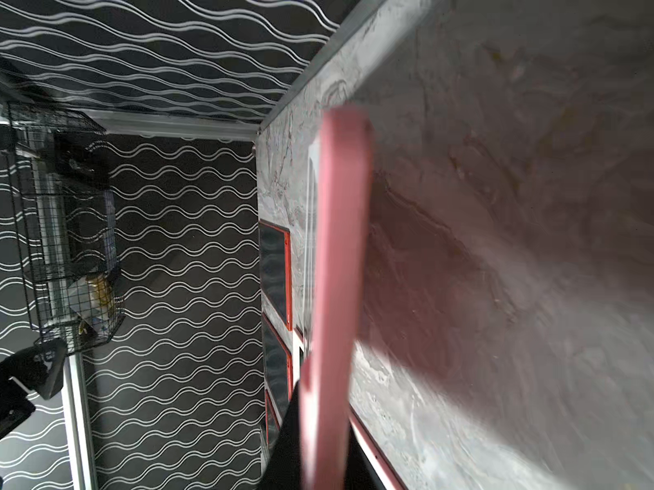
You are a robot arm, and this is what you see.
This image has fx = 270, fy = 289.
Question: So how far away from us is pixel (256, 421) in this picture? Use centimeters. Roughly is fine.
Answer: That's 75 cm.

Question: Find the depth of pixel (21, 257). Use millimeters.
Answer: Depth: 491 mm.

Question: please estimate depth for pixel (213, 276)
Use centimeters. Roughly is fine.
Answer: About 66 cm from the camera.

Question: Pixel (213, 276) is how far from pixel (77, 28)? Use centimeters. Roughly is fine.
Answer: They're about 47 cm apart.

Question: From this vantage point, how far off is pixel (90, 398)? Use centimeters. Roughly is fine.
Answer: Pixel (90, 398) sits about 58 cm away.

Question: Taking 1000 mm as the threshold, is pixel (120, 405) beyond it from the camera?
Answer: no

